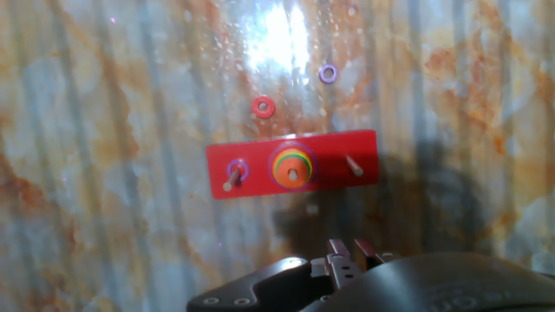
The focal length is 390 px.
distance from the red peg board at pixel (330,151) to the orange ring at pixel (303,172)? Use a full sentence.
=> A string stretched from the red peg board at pixel (330,151) to the orange ring at pixel (303,172) would measure 5.9 cm.
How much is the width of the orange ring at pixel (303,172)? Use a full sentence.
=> The orange ring at pixel (303,172) is roughly 3.1 cm across.
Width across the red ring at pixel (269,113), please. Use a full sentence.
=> The breadth of the red ring at pixel (269,113) is about 2.5 cm.
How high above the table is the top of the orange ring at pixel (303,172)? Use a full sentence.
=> The top of the orange ring at pixel (303,172) is 6.0 cm above the table.
